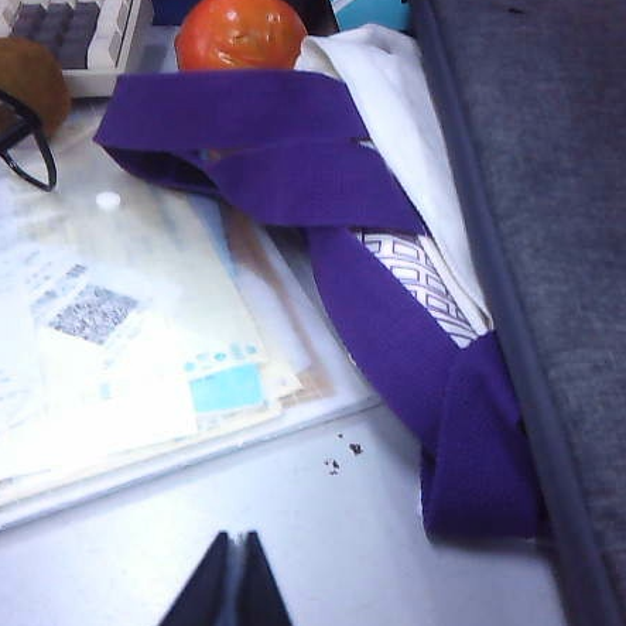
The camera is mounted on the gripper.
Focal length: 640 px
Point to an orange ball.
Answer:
(x=242, y=28)
